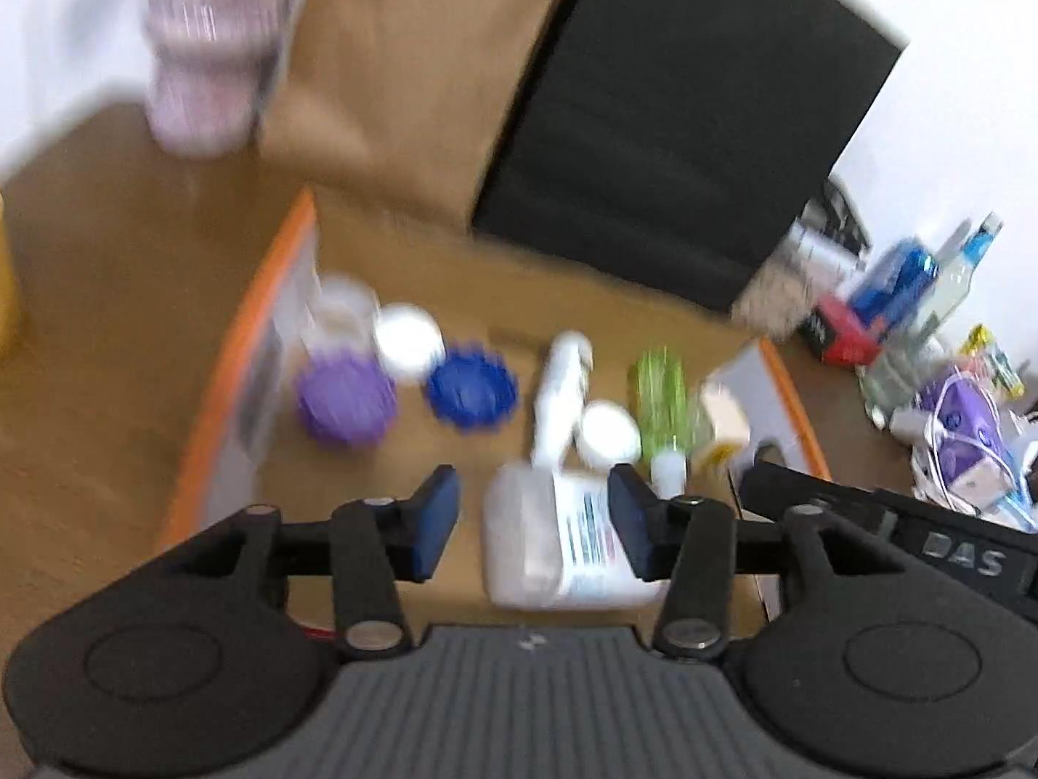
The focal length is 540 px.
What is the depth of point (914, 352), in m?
0.553
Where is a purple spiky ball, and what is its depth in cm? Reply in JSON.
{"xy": [345, 397], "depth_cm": 26.6}
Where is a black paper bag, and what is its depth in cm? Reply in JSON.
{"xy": [683, 113], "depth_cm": 37.8}
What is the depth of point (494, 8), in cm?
35.8
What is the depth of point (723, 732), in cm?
4.1
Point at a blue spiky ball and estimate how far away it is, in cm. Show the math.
Pixel: (472, 389)
Edges: (435, 365), (512, 414)
Apparent size = √((512 − 435)² + (414 − 365)²) = 91 px
Actual size ≈ 5.2 cm
Depth = focal length × actual size ÷ apparent size = 540 × 5.2 ÷ 91 = 30.9 cm
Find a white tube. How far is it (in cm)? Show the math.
Pixel: (559, 397)
Edges: (536, 395), (583, 408)
Apparent size = √((583 − 536)² + (408 − 395)²) = 49 px
Actual size ≈ 2.9 cm
Depth = focal length × actual size ÷ apparent size = 540 × 2.9 ÷ 49 = 32.0 cm
